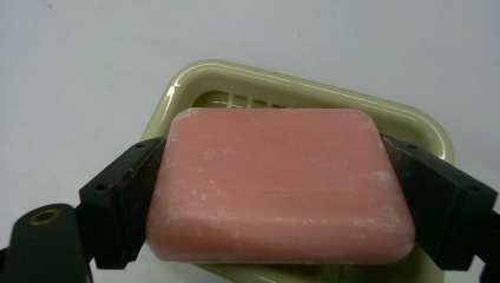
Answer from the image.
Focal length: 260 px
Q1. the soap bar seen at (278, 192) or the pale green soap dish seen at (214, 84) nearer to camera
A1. the soap bar

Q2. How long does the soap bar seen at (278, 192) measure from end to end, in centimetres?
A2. around 6.9 centimetres

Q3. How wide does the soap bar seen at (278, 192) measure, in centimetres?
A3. around 4.7 centimetres

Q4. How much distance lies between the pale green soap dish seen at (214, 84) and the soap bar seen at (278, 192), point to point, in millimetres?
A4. around 74 millimetres

